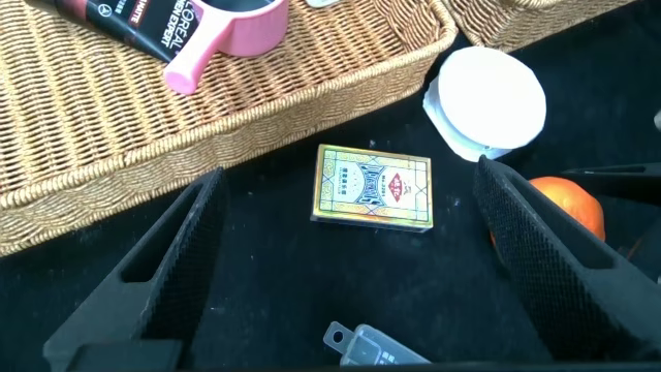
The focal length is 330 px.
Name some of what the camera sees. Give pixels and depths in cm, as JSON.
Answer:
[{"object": "box", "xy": [374, 186], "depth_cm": 26.9}]

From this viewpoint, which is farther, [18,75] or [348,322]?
[18,75]

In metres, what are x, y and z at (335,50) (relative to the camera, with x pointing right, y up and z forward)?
(0.011, 0.133, 0.328)

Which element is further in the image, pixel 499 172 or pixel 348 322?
pixel 348 322

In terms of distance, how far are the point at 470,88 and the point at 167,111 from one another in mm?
262

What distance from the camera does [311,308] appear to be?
24.8cm

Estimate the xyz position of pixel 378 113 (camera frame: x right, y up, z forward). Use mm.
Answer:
(51, 67, 314)

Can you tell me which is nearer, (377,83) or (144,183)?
(144,183)

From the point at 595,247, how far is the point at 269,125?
208 millimetres

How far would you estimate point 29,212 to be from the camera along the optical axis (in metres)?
0.203

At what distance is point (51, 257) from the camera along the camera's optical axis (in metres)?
0.240

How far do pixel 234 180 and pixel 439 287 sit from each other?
186 mm

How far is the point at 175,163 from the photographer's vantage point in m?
0.235

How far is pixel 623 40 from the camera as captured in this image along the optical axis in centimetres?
38.5

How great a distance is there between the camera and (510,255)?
99 millimetres

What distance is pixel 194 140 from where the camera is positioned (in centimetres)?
21.4

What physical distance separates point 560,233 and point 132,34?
329 millimetres

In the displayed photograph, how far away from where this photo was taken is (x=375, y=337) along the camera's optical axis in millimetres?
235
